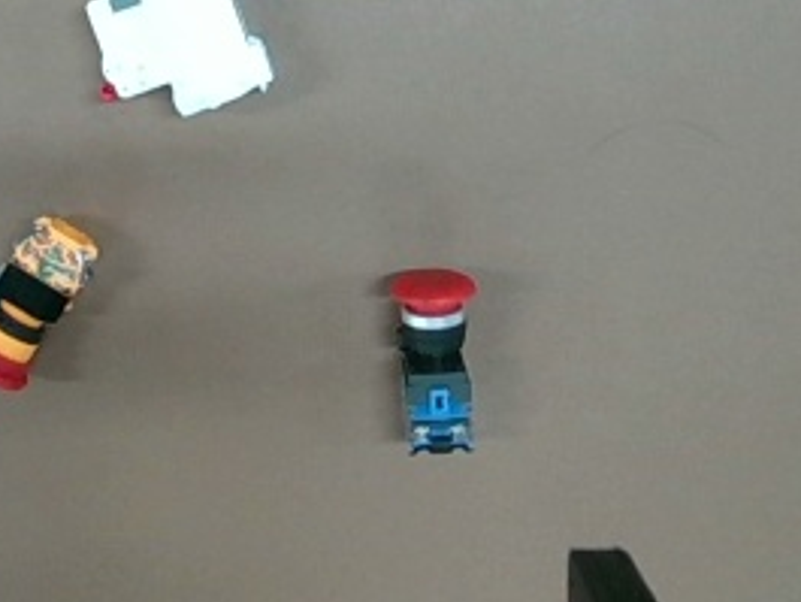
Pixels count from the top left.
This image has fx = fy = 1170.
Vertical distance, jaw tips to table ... 0.384 m.
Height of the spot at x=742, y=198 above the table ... 0.000 m.
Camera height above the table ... 0.539 m.
